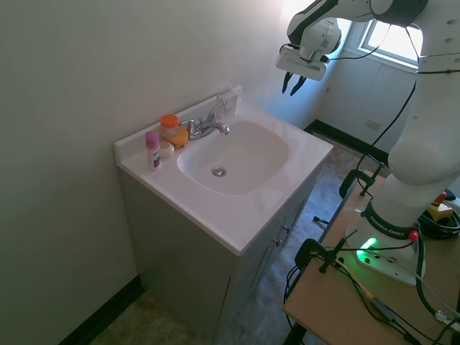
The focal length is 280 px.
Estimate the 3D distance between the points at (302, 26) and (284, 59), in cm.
21.4
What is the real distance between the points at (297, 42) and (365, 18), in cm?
22.7
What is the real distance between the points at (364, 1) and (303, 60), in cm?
37.7
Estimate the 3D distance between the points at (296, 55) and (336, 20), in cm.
17.7
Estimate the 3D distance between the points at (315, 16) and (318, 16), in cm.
0.7
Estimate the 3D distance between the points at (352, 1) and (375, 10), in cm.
6.0
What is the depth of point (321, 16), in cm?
79.5
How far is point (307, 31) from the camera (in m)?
0.88
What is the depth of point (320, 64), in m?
1.07
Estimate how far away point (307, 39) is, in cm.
90.8
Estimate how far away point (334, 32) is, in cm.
90.4
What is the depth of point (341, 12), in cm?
74.8
